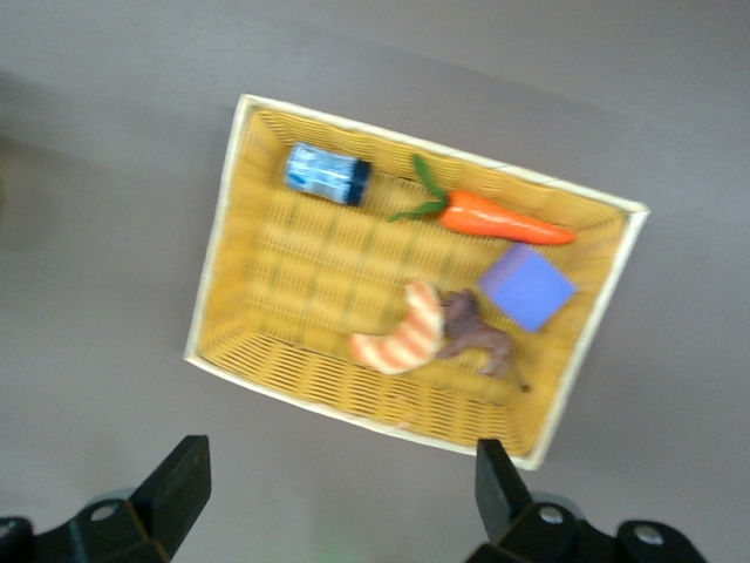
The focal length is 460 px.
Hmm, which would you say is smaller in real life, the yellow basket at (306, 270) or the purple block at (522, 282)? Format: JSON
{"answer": "purple block"}
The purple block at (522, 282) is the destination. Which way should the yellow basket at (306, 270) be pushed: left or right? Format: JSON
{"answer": "right"}
